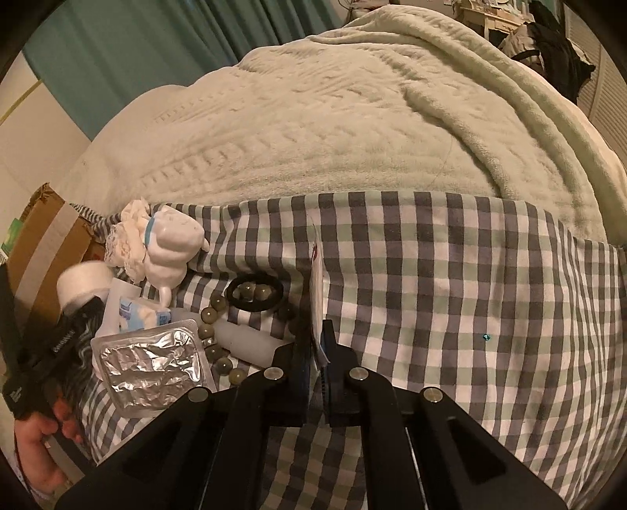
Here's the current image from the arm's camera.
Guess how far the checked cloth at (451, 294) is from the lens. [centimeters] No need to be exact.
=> Roughly 12 cm from the viewpoint.
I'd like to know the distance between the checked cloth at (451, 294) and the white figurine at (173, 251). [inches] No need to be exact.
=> About 7 in apart.
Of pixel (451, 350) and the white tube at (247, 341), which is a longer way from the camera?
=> The white tube at (247, 341) is further.
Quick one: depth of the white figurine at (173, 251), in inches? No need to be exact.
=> About 6 in.
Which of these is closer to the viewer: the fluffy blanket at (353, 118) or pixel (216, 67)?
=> The fluffy blanket at (353, 118), I think.
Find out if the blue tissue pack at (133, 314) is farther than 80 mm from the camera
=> Yes
